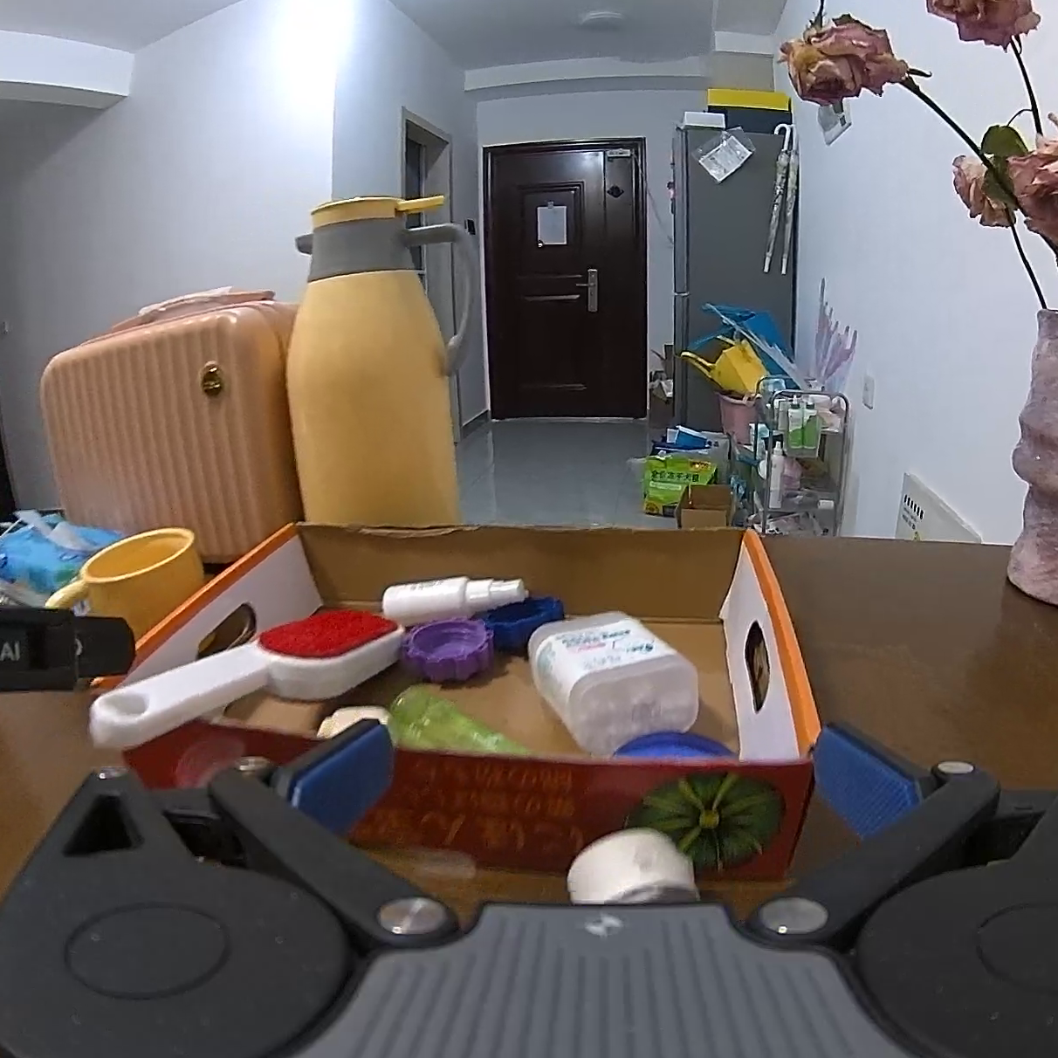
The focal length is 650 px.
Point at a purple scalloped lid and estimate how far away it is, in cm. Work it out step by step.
Location: (445, 648)
Endpoints: (402, 653), (494, 649)
Size in pixels = sqrt((494 - 402)**2 + (653 - 649)**2) = 92 px
True size ~ 5.6 cm
Distance = focal length * true size / size in pixels = 650 * 5.6 / 92 = 39.6 cm
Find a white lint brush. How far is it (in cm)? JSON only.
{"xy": [273, 668], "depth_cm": 27.8}
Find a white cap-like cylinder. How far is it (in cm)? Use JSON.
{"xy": [633, 870], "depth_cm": 20.1}
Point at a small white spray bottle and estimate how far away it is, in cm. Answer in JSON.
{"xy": [452, 598], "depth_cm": 41.4}
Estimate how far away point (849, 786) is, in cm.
11.5
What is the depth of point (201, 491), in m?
0.489
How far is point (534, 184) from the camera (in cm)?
396.8
